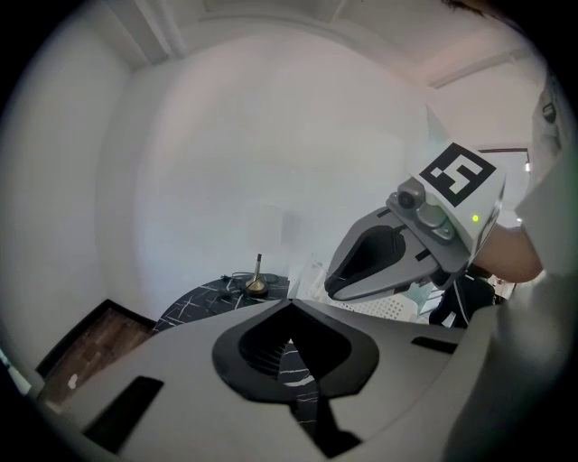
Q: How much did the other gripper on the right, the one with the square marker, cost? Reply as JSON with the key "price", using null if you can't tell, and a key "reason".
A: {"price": null, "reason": "The price can't be told from the photo."}
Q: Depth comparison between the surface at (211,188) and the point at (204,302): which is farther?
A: Farther: the surface at (211,188)
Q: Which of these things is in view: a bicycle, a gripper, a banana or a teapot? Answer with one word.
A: Gripper
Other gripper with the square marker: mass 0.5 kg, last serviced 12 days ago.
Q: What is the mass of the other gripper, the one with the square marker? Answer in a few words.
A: 0.5 kg
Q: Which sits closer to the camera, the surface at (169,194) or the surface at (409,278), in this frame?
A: It looks like the surface at (409,278) is nearer.
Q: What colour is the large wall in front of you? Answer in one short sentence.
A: The wall is white.
